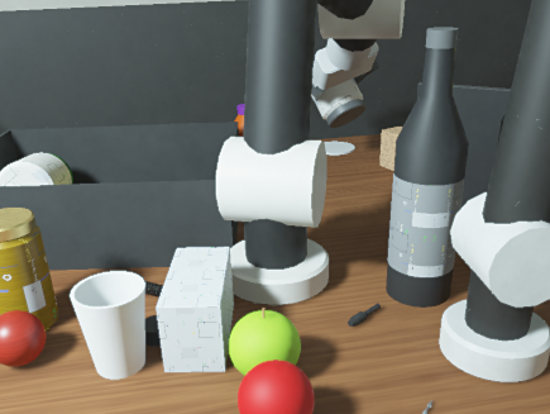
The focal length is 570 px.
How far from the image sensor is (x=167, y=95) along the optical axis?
1281 mm

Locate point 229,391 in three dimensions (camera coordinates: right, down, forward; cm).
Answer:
(-4.3, 17.5, 53.5)

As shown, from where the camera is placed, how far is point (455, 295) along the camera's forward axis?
0.68 m

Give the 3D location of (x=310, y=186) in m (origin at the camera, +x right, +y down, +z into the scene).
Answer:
(0.038, -0.021, 0.619)

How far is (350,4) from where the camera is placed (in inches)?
29.42

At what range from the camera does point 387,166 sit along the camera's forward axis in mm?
1115

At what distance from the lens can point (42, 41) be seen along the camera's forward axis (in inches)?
46.79

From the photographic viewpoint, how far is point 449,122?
0.59 m

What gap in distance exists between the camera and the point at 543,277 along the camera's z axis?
50.3 cm

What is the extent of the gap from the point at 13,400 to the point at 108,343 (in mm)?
105

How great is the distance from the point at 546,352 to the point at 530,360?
0.02m

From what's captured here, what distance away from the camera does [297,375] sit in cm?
46.5

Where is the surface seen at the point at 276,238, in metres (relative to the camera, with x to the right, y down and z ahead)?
(0.001, 0.037, 0.666)

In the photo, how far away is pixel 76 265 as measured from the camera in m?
0.77
